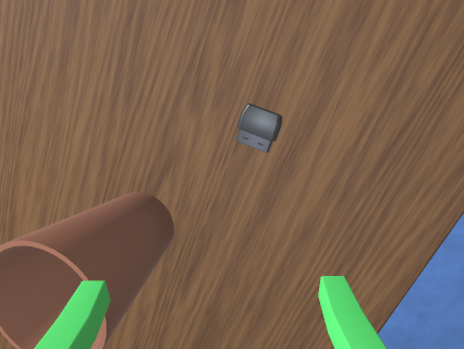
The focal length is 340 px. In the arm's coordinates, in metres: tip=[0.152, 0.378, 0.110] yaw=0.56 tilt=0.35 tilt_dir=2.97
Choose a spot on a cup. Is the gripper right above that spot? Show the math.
Cup: at (92, 250)
Going straight down, the gripper lands at: (268, 185)
Offset right in the picture ≈ -0.081 m
Offset up in the picture ≈ -0.012 m
Picture right, in the arm's axes = (cos(yaw), sin(yaw)) = (cos(0.56), sin(0.56)) = (0.847, 0.531)
Picture up, in the arm's axes = (-sin(yaw), cos(yaw)) = (-0.531, 0.847)
Move = offset right × picture right + offset up × picture up = -0.081 × (0.847, 0.531) + (-0.012) × (-0.531, 0.847) = (-0.062, -0.053) m
Goal = tip + move = (0.152, 0.378) + (-0.062, -0.053) = (0.090, 0.325) m
Distance to move = √((-0.062)² + (-0.053)²) = 0.082 m
Lined up (within 0.02 m)? 0.082 ≥ 0.02, so no
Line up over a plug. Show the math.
Plug: at (258, 128)
Going straight down, the gripper lands at: (268, 185)
Offset right in the picture ≈ -0.005 m
Offset up in the picture ≈ 0.042 m
Picture right, in the arm's axes = (cos(yaw), sin(yaw)) = (cos(0.56), sin(0.56)) = (0.847, 0.531)
Picture up, in the arm's axes = (-sin(yaw), cos(yaw)) = (-0.531, 0.847)
Move = offset right × picture right + offset up × picture up = -0.005 × (0.847, 0.531) + 0.042 × (-0.531, 0.847) = (-0.027, 0.033) m
Goal = tip + move = (0.152, 0.378) + (-0.027, 0.033) = (0.125, 0.411) m
Distance to move = √((-0.027)² + 0.033²) = 0.043 m
Already lined up (within 0.02 m)? 0.043 ≥ 0.02, so no
